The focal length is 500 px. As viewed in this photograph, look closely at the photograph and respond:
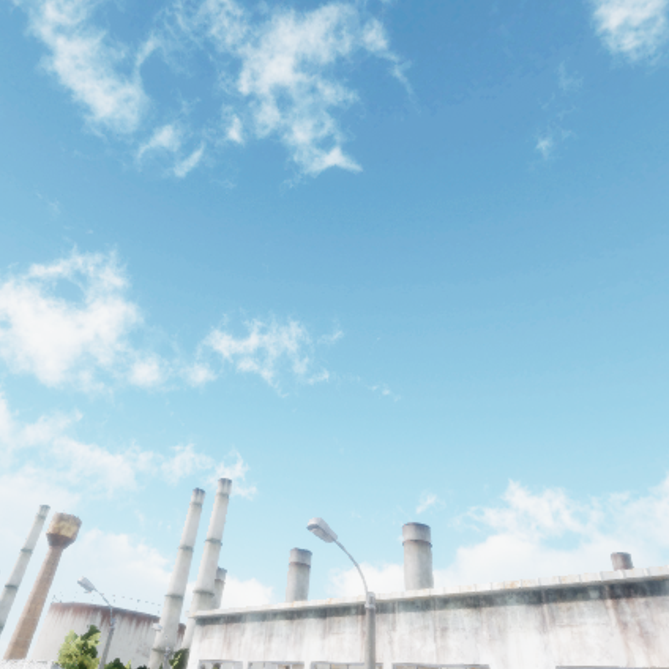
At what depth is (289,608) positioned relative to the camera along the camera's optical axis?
22304 mm

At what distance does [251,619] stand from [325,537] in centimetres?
1311

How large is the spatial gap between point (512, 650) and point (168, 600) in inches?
2485

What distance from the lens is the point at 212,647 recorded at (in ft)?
82.2

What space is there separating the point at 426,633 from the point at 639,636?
254 inches

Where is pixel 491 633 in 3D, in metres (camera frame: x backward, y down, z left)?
(-16.61, 9.11, -4.55)

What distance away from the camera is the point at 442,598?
1820 cm

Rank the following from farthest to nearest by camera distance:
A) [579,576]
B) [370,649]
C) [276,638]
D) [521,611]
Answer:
1. [276,638]
2. [521,611]
3. [579,576]
4. [370,649]

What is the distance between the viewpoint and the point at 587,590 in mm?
15454

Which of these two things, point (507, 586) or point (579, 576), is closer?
point (579, 576)

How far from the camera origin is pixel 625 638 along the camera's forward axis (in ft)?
47.2

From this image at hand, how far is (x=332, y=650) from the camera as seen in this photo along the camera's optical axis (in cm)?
2023

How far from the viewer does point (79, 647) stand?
3576 centimetres

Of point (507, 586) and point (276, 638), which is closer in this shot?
point (507, 586)

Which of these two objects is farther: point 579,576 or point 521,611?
point 521,611

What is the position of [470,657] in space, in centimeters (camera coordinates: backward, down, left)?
(-1669, 992, -396)

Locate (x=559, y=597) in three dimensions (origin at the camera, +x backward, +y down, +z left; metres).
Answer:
(-15.85, 7.52, -6.22)

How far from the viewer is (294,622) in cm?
2221

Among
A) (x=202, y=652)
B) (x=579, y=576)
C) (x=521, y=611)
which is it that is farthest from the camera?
(x=202, y=652)

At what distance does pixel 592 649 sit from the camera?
1473 centimetres

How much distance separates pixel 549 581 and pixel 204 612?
59.6ft

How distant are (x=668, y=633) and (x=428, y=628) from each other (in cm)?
704

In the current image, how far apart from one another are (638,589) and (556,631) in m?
2.53
